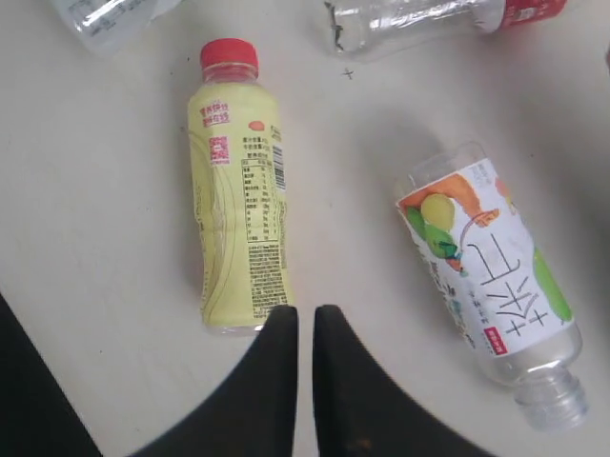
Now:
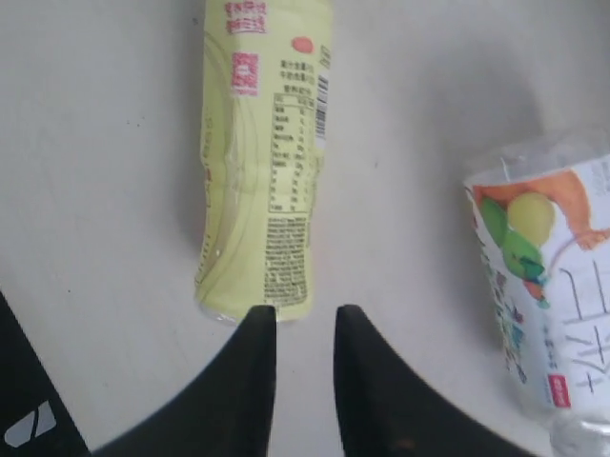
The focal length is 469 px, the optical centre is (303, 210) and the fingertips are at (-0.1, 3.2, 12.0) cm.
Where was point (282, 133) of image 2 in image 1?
[250, 185]
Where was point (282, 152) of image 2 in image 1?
[252, 198]
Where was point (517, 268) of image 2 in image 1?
[439, 252]
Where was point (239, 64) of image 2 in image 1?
[214, 144]
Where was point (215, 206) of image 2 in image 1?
[209, 247]
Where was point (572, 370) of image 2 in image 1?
[499, 321]
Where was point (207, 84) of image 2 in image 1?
[194, 164]
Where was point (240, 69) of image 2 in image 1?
[215, 147]
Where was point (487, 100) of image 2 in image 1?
[400, 145]
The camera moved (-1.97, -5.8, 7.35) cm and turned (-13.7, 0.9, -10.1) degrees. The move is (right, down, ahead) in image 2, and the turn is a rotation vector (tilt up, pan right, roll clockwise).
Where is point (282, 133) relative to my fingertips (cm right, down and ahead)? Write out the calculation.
Same point in image 1: (250, 185)
Lens distortion: small
Without the rotation = (250, 185) rotated by (13.7, -0.9, 10.1) degrees = (256, 59)
Disparity in y = 59 − 133 = -74 px
Pixels from centre = 59 − 210 = -151 px
Depth = (focal length × move down − pixels from centre × move ahead) / disparity = (469 × (-5.8) − (-151) × 7.35) / (-74) = (-2720.2 − (-1109.85)) / (-74) = -1610.35 / (-74) = 21.8 cm
Right of the camera = (x − centre x) × depth / focal length = (282 − 303) × 21.8 / 469 = -1.0 cm
Down from the camera = (y − centre y) × depth / focal length = (133 − 210) × 21.8 / 469 = -3.6 cm
Offset = (right, down, depth) − fingertips = (-1.0, -3.6, 21.8) − (-0.1, 3.2, 12.0) = (-0.9, -6.8, 9.8) cm
If I closed now, would that point be between the fingertips? no
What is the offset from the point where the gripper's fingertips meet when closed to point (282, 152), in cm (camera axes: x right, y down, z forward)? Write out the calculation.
Same point in image 1: (252, 198)
Lens distortion: small
Without the rotation = (252, 198) rotated by (13.7, -0.9, 10.1) degrees = (256, 73)
Disparity in y = 73 − 152 = -79 px
Pixels from centre = 73 − 210 = -137 px
Depth = (focal length × move down − pixels from centre × move ahead) / disparity = (469 × (-5.8) − (-137) × 7.35) / (-79) = (-2720.2 − (-1006.95)) / (-79) = -1713.25 / (-79) = 21.7 cm
Right of the camera = (x − centre x) × depth / focal length = (282 − 303) × 21.7 / 469 = -1.0 cm
Down from the camera = (y − centre y) × depth / focal length = (152 − 210) × 21.7 / 469 = -2.7 cm
Offset = (right, down, depth) − fingertips = (-1.0, -2.7, 21.7) − (-0.1, 3.2, 12.0) = (-0.9, -5.9, 9.7) cm
If I closed now, would that point be between the fingertips? no
